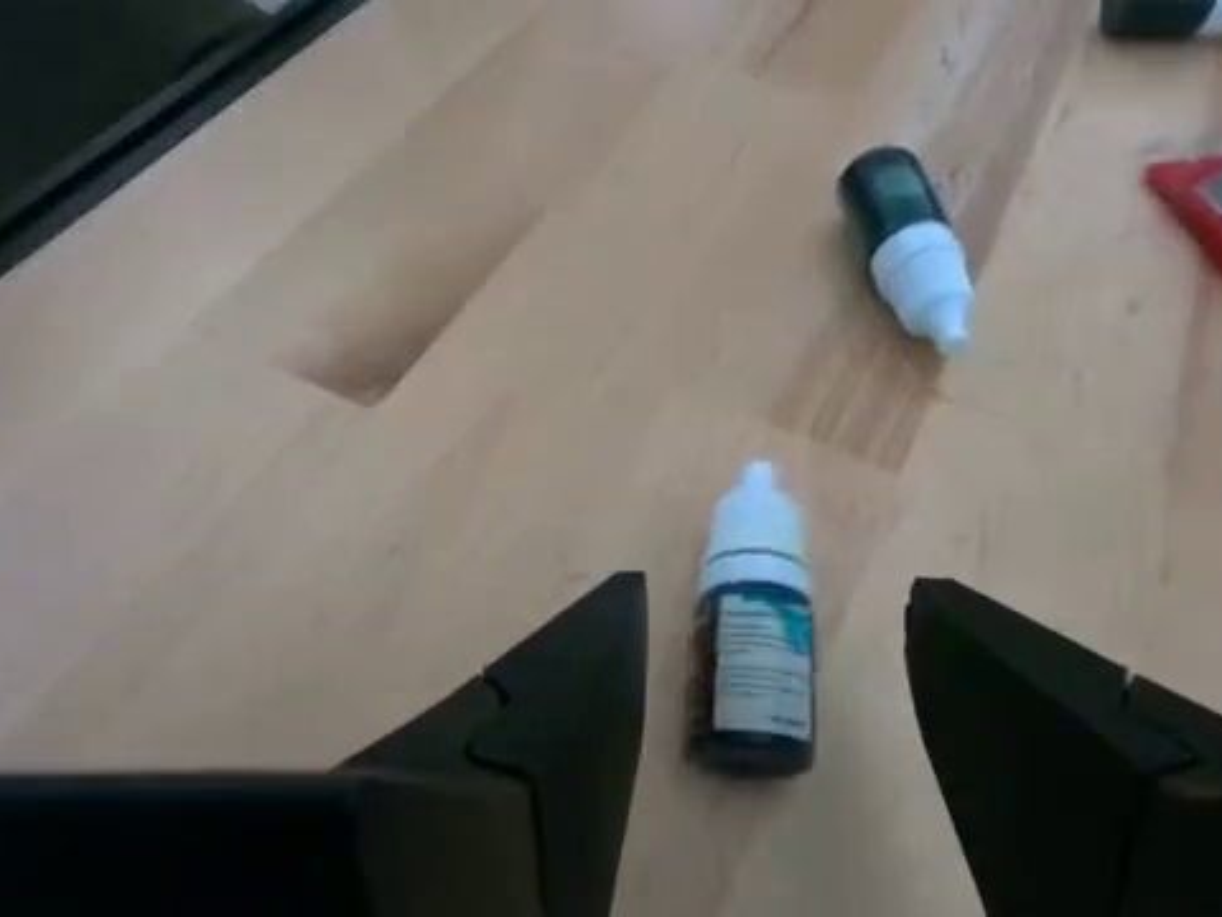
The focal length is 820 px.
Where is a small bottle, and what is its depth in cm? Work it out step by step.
Location: (754, 615)
Endpoints: (698, 618), (810, 618)
Apparent span = 810 - 698 = 112 px
True span ~ 1.7 cm
Depth = focal length * true span / apparent span = 820 * 1.7 / 112 = 12.4 cm
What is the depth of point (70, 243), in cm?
18.8
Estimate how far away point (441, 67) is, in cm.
22.8
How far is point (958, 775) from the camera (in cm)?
8.9
